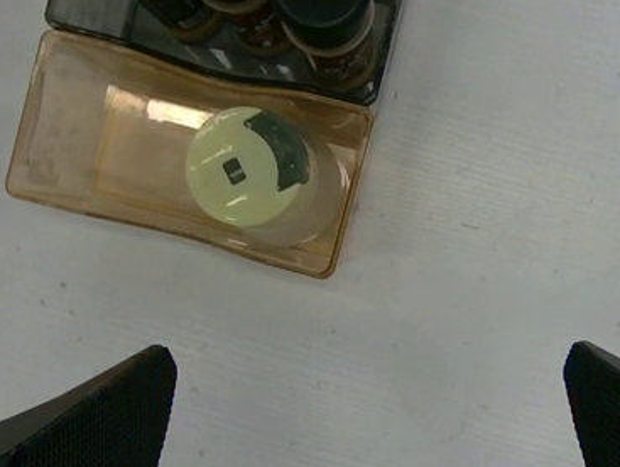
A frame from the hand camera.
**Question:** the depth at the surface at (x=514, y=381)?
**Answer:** I'd estimate 348 mm.

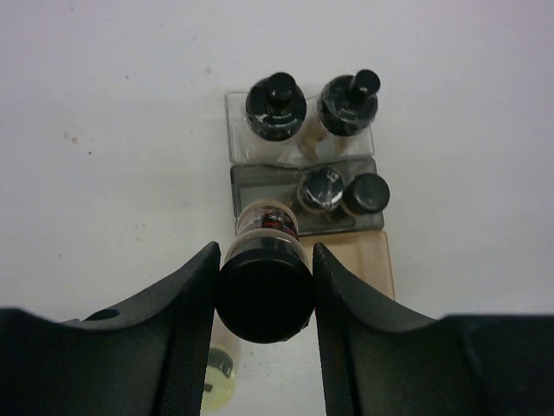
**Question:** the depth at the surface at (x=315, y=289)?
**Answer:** I'd estimate 130 mm.

